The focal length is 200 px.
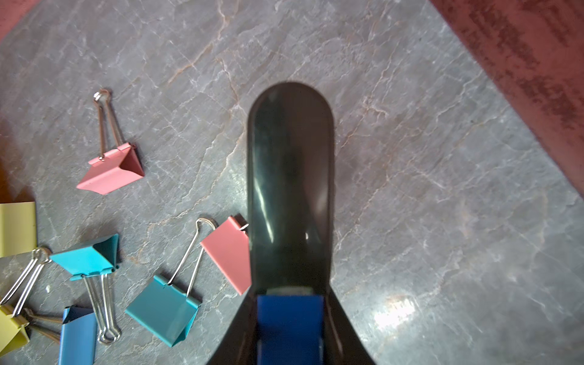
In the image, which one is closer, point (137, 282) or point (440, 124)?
point (440, 124)

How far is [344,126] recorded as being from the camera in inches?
6.57

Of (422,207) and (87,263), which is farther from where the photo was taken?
(87,263)

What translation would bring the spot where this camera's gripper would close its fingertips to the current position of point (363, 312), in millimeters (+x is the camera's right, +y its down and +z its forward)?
(57, 45, 62)

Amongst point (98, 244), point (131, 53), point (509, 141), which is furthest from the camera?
point (131, 53)

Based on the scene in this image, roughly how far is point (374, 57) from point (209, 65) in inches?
5.85

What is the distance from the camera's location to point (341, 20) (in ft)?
0.57

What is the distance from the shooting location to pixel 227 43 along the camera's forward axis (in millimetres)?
192

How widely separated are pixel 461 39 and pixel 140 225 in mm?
315

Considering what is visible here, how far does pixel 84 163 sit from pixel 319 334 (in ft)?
0.93

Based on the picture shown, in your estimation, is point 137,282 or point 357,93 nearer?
point 357,93

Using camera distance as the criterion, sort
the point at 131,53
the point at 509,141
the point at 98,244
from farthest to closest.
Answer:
the point at 131,53
the point at 98,244
the point at 509,141

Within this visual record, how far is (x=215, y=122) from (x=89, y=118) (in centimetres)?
15.0

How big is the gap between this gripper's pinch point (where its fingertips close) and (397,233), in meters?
0.10

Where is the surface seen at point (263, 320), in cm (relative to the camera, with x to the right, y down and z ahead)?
(-0.9, 4.6, 7.1)

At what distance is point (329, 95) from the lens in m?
0.17

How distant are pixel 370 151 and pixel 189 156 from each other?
162 millimetres

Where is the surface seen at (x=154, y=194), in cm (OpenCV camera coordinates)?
(-13.2, 1.3, 20.2)

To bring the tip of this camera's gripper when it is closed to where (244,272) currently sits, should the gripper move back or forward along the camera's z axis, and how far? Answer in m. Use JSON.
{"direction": "forward", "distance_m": 0.070}

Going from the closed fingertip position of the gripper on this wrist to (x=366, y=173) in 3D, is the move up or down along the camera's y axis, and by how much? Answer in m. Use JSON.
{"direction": "up", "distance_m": 0.056}

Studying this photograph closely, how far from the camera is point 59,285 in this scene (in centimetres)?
22.1

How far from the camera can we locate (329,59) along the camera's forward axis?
0.567 feet

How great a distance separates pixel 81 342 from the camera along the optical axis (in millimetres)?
198

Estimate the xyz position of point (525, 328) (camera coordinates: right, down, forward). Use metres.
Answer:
(0.162, 0.094, 0.139)

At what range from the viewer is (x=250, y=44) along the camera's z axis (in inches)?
7.40

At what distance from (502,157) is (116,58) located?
35.7 cm

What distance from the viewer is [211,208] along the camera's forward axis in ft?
0.62
